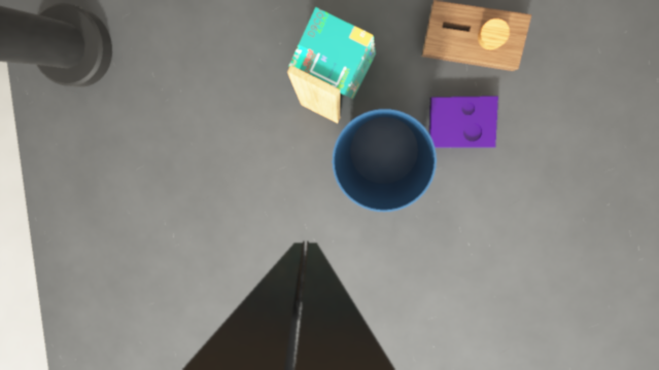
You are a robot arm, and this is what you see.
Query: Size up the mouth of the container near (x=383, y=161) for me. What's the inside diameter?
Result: Approx. 8.3 cm.
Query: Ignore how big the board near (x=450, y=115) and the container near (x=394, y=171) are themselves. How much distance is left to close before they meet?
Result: Approx. 1.0 cm.
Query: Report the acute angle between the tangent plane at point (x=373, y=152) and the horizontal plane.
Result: Approx. 0 deg.
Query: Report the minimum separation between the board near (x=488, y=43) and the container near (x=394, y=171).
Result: Approx. 6.7 cm.
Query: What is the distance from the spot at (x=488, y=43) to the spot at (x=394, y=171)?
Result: Approx. 15.5 cm.
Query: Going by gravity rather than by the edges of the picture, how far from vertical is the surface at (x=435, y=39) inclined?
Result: Approx. 90 deg.
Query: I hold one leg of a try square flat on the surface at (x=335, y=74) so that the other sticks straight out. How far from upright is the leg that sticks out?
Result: Approx. 0 deg.
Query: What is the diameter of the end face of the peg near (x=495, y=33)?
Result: Approx. 2.6 cm.
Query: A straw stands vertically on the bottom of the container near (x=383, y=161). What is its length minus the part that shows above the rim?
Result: Approx. 10.8 cm.
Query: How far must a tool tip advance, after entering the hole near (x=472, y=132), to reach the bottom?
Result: Approx. 0.4 cm.
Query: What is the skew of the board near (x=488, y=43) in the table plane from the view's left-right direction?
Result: Approx. 10 deg.
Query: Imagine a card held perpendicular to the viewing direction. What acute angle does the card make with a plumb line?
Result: Approx. 78 deg.
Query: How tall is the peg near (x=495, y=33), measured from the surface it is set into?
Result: Approx. 1.5 cm.
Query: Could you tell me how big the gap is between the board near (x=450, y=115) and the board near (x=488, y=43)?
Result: Approx. 2.8 cm.
